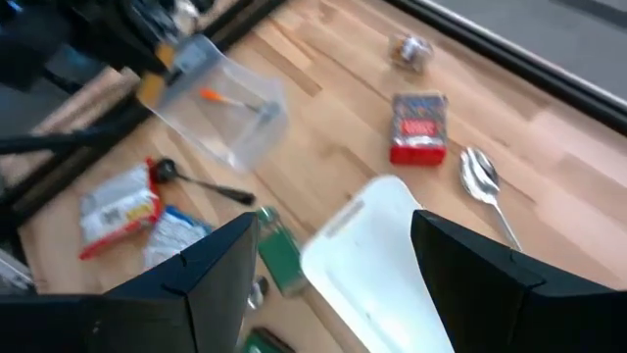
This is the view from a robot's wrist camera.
The lateral correction needed for the white tray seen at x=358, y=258 is to the right.
For the fingers to point right at the white tray, the wrist-cam view says move down.
Measured from the camera, the white tray is 39 cm away.
